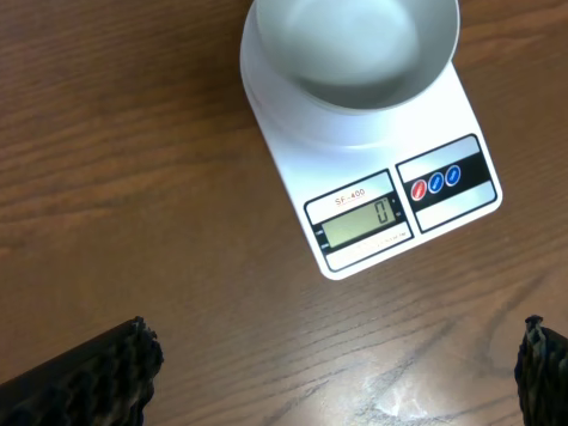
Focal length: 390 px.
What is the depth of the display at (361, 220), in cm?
28.7
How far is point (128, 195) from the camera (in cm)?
28.5
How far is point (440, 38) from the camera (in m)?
0.24
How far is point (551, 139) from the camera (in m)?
0.32
